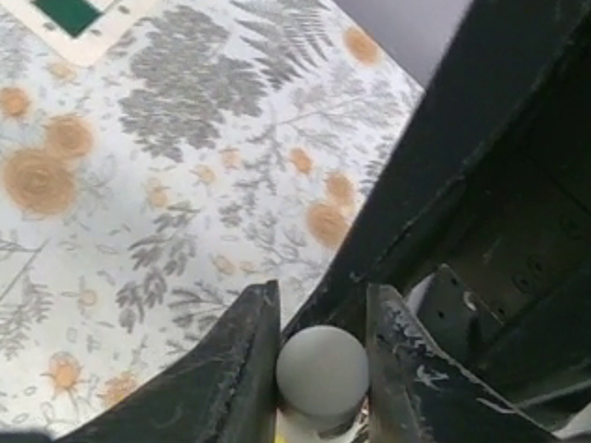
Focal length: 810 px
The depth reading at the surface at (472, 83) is 15.2cm.
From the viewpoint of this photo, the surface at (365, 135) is 69.1cm away.
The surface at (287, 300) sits 55.8cm from the camera.
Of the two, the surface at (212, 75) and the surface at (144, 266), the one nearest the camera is the surface at (144, 266).
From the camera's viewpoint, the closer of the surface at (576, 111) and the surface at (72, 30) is the surface at (576, 111).
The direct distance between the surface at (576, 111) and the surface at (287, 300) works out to 41.0cm.
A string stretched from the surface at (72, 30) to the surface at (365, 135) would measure 26.0cm.
